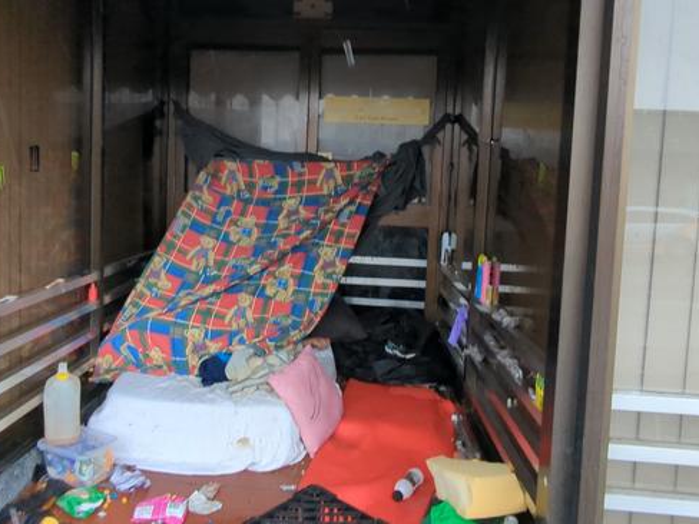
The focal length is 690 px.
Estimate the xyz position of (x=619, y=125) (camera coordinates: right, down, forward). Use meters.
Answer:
(0.64, -0.33, 1.70)

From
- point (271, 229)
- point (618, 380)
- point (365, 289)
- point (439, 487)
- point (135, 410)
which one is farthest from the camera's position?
point (365, 289)

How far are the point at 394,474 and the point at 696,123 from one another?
1.71 m

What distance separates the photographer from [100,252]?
3295mm

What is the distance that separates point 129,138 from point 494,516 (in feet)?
8.74

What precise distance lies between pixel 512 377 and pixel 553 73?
40.3 inches

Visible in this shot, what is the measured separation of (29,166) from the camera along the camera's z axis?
2.58m

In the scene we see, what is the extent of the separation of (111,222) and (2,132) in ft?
3.76

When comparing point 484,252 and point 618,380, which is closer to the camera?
point 618,380

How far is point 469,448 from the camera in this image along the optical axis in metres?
3.04

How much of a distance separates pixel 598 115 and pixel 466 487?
1182 millimetres

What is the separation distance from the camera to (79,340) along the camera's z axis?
3.14 meters

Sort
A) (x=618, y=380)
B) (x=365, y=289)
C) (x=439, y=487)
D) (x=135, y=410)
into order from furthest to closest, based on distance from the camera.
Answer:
(x=365, y=289) → (x=135, y=410) → (x=439, y=487) → (x=618, y=380)

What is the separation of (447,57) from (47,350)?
2844 millimetres

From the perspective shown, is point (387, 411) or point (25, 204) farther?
point (387, 411)

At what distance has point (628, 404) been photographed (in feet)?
6.12

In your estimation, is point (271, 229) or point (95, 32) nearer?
point (95, 32)

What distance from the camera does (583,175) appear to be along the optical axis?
5.74ft

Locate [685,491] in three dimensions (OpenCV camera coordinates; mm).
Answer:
(904, 620, 1933)

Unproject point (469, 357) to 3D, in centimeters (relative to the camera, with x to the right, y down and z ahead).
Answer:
(56, 45, 333)

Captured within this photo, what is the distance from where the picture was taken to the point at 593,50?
1.73 metres

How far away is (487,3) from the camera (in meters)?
3.21

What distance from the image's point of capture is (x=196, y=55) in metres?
4.33
